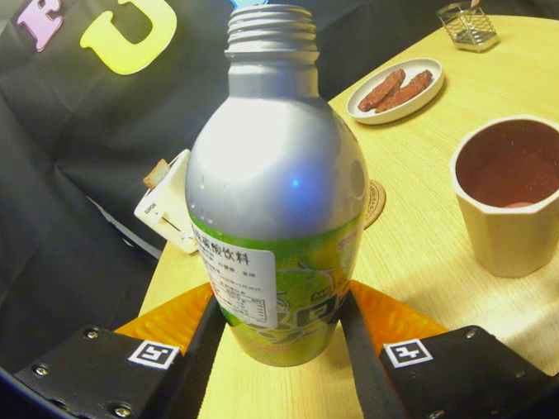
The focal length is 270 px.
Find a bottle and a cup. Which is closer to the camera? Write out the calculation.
Bottle: at (274, 174), depth ≈ 7.0 cm
Cup: at (495, 184), depth ≈ 16.7 cm
Comparison: 7.0 < 16.7
Closer to the camera: bottle
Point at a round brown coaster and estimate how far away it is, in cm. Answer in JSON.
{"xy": [377, 195], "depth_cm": 32.5}
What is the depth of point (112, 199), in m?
0.810
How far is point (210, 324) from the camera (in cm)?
10.1
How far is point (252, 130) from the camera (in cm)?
7.4
